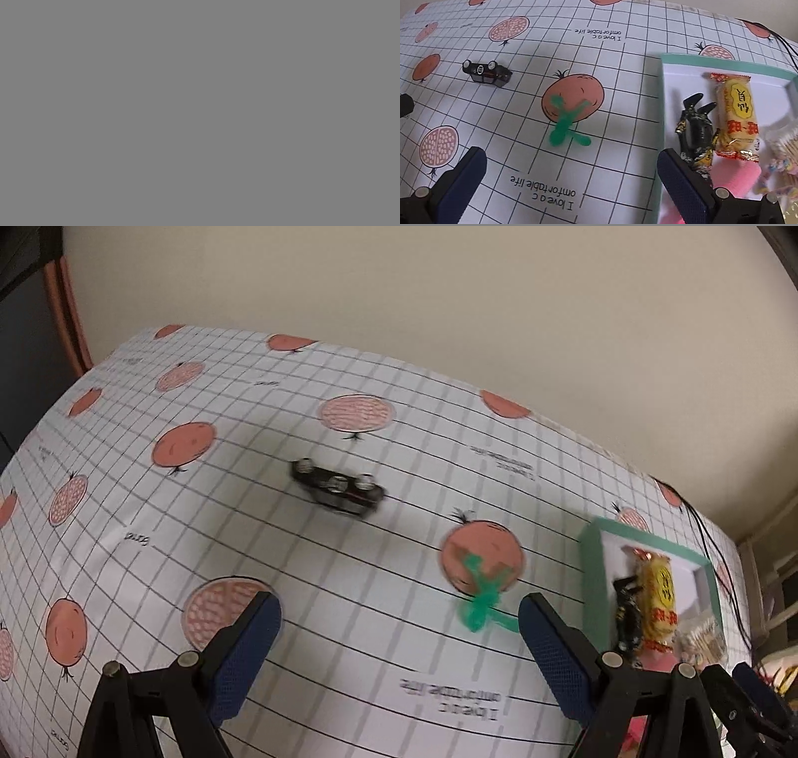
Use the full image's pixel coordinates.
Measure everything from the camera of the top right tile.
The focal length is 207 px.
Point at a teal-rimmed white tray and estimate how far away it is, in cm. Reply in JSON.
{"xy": [665, 107], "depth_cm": 17.0}
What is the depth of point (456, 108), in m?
0.250
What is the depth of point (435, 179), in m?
0.194
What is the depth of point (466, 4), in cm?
42.0
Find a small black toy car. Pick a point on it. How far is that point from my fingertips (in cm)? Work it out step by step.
Where the fingertips would meet: at (571, 145), depth ≈ 12.9 cm
Small black toy car: at (486, 73), depth ≈ 23.5 cm
Ahead = object depth − fingertip depth = 23.5 − 12.9 = 10.6 cm
Right of the fingertips ≈ -10.2 cm
Down from the fingertips ≈ -5.4 cm
Straight-line distance = √(ahead² + right² + down²) = √(10.6² + (-10.2)² + (-5.4)²) = 15.7 cm
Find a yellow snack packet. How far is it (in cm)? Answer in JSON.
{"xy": [736, 113], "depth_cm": 15.3}
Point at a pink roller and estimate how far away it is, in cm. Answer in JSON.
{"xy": [735, 175], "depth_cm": 13.2}
